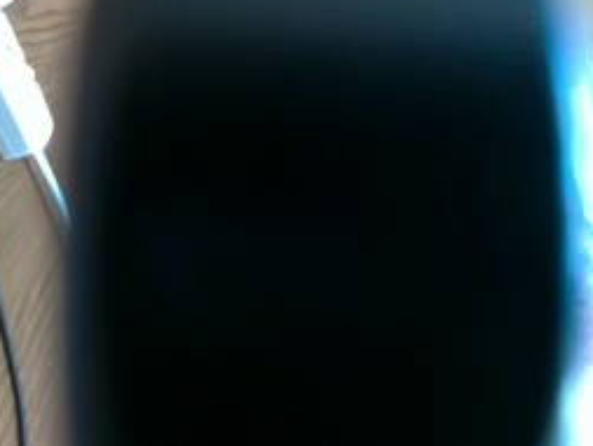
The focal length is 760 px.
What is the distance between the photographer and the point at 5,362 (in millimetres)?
475

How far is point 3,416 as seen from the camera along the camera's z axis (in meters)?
0.458

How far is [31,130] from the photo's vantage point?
546 mm

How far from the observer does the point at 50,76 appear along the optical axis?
661 mm

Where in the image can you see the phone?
[319, 266]

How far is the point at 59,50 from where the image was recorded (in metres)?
0.692

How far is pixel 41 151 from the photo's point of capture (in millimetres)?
587
